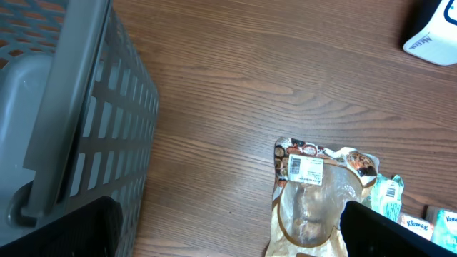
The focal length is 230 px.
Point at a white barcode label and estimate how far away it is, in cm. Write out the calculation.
Position in the image: (305, 166)
Endpoints: (288, 167), (322, 172)
Size in the image = √((322 - 288)² + (172 - 167)²) = 34 px
True size ≈ 4.8 cm
Depth = focal length × true size / size in the image = 230 × 4.8 / 34 = 32.5 cm
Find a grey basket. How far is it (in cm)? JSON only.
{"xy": [80, 97], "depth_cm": 10.0}
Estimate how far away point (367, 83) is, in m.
0.39
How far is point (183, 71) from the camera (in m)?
0.39
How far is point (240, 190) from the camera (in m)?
0.37
